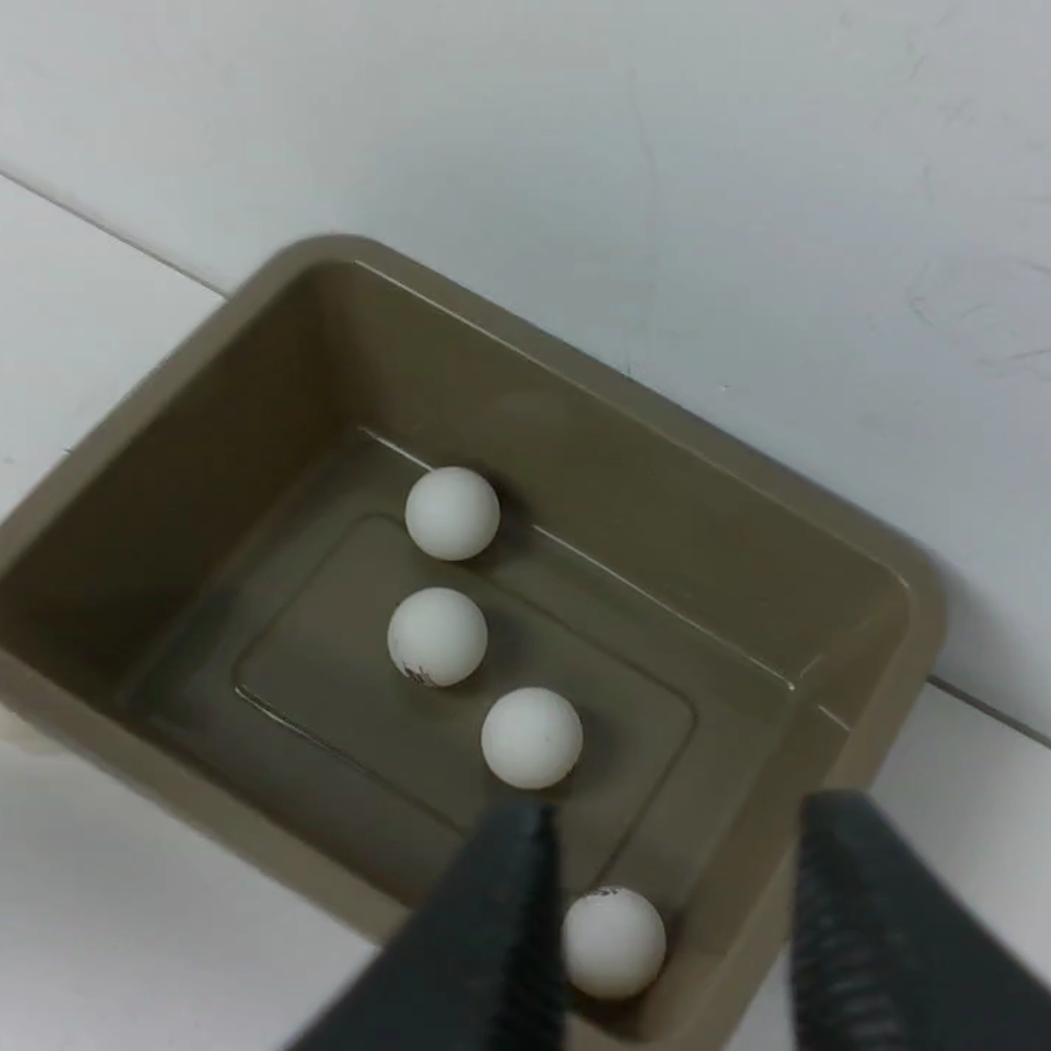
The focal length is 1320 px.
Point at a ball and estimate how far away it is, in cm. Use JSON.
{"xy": [451, 513], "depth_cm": 55.3}
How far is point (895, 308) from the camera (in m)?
0.430
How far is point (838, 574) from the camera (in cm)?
52.3
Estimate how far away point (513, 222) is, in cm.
49.0
